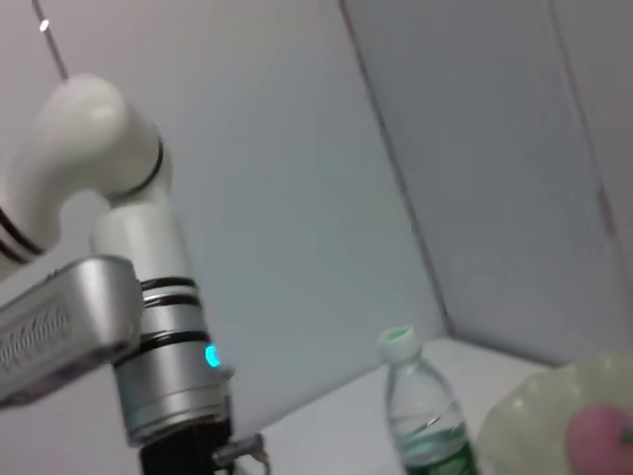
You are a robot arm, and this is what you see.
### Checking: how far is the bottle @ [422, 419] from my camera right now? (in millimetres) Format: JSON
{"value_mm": 462}

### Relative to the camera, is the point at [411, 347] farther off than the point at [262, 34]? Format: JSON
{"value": false}

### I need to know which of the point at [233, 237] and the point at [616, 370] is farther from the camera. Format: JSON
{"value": "point at [233, 237]"}

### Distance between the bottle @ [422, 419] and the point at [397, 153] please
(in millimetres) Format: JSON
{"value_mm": 514}

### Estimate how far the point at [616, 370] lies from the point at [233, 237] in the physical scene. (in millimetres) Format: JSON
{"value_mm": 508}

